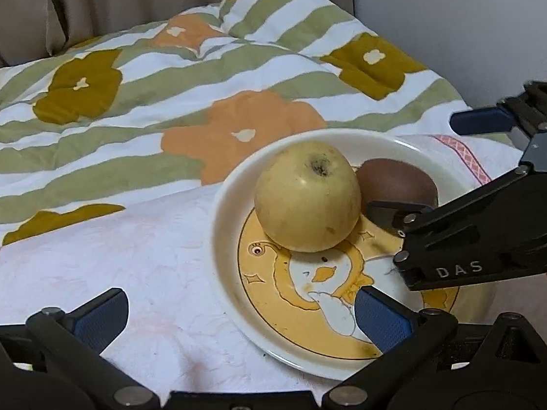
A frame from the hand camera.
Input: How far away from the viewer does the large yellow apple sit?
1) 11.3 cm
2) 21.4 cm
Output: 2
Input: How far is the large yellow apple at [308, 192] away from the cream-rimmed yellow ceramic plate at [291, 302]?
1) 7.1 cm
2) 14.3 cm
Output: 1
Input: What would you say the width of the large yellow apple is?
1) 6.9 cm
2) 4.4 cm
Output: 1
